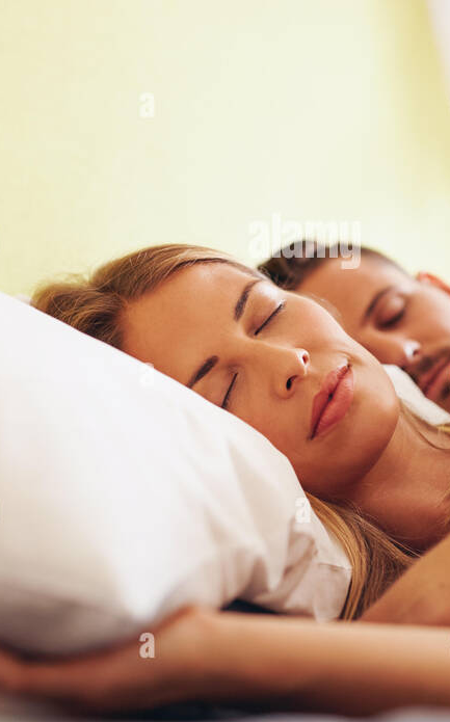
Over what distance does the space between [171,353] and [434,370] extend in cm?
59

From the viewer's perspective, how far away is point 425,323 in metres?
1.39

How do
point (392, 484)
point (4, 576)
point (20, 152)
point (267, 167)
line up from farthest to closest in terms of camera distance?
1. point (267, 167)
2. point (20, 152)
3. point (392, 484)
4. point (4, 576)

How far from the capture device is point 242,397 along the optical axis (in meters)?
0.83

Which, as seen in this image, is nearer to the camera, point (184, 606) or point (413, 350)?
point (184, 606)

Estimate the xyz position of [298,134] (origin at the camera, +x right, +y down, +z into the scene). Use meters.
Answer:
(0.15, -0.45, 1.92)

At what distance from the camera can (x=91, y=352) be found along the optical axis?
27.7 inches

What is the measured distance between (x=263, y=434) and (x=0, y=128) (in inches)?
24.5

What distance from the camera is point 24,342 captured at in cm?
66

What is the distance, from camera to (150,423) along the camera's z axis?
0.65 metres

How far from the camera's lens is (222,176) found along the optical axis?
1699 mm

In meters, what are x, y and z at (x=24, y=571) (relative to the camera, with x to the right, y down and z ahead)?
(-0.11, 0.11, 0.55)

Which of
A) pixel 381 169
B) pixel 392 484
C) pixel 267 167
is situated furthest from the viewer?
pixel 381 169

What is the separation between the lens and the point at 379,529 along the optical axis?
2.88 ft

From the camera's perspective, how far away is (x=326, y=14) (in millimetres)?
2020

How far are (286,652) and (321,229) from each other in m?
1.43

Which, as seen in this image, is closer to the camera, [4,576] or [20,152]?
[4,576]

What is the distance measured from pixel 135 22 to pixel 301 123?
1.76ft

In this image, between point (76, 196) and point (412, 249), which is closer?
point (76, 196)

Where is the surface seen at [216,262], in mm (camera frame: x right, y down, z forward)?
(-8, -95, 936)

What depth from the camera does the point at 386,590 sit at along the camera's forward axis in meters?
0.78

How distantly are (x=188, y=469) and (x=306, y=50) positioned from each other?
150 centimetres

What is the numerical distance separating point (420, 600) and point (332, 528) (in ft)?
0.47
